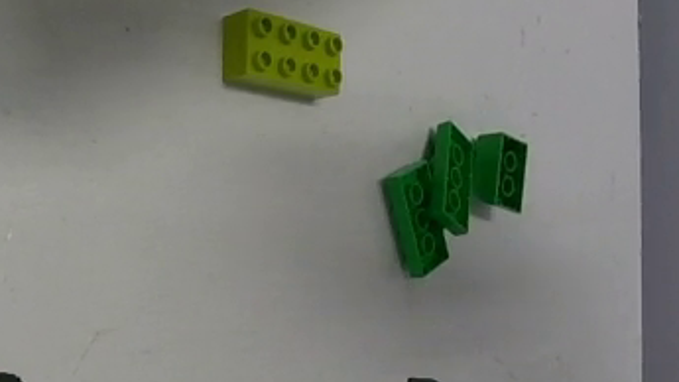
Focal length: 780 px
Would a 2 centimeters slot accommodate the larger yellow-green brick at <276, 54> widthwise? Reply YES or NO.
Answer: NO
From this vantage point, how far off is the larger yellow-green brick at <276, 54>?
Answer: 37.5 centimeters
